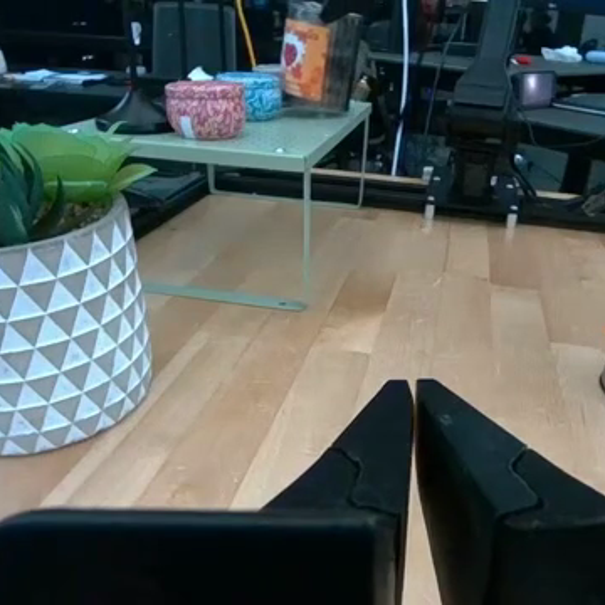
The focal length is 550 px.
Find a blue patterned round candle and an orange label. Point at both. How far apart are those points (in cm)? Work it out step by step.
Blue patterned round candle: at (261, 83), depth ≈ 51.2 cm
Orange label: at (306, 42), depth ≈ 51.8 cm
Difference in the image plane ≈ 5.9 cm
Depth difference = 51.8 − 51.2 = 0.6 cm
Straight-line distance = √(difference in the image plane² + depth difference²) = √(5.9² + 0.6²) = 5.9 cm
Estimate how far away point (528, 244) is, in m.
0.64
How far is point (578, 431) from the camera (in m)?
0.34
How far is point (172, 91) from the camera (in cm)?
42.4
